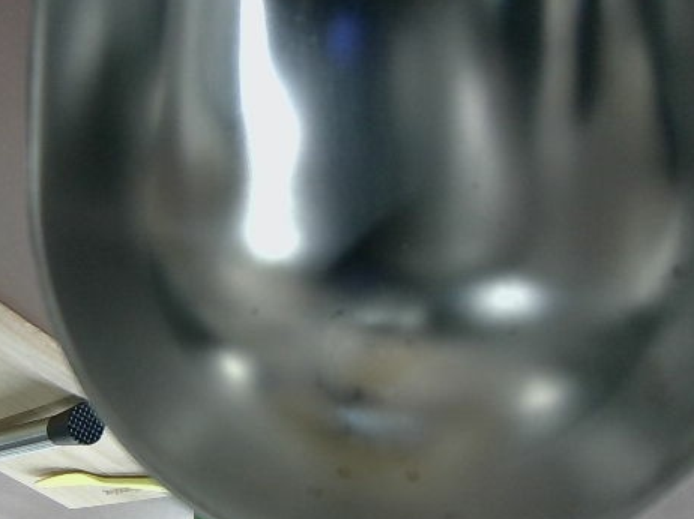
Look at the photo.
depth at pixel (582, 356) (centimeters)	18.1
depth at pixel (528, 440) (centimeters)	16.7
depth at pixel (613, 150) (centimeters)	19.5
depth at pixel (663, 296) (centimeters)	17.9
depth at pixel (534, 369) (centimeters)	18.1
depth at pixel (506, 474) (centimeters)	15.6
